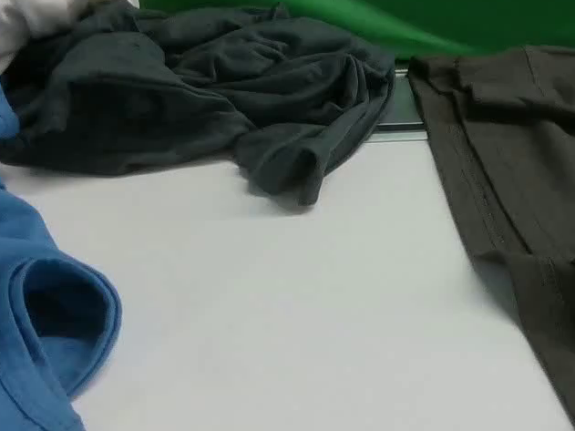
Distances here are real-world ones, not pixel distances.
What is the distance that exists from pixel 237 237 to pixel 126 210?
70mm

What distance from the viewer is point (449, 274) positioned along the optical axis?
16.28 inches

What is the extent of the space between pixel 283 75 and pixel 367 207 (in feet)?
0.385

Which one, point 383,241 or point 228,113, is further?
point 228,113

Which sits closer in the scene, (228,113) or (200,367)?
(200,367)

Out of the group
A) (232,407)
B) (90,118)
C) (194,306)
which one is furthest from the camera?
(90,118)

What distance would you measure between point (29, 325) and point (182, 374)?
0.215 ft

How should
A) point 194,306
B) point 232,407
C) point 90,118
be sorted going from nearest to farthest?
point 232,407
point 194,306
point 90,118

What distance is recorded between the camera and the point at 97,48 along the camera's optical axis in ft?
1.667

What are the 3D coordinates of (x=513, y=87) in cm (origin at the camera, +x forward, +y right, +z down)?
(59.9, 16.6, -9.5)

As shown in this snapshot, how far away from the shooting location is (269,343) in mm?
375

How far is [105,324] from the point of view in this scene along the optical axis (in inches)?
14.33

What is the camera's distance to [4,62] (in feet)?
1.770

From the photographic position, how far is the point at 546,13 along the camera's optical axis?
2.145 feet

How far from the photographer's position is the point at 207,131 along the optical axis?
52.1 centimetres

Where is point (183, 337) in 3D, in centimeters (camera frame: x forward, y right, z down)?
(38.1, -4.7, 5.6)

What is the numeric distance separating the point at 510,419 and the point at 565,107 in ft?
0.948

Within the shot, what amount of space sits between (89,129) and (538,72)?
13.22 inches

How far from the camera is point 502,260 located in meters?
0.416

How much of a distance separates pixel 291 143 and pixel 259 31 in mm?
100

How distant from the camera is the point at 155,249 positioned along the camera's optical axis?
17.45 inches

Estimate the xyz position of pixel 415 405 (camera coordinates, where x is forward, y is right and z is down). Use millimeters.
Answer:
(336, 53, 79)
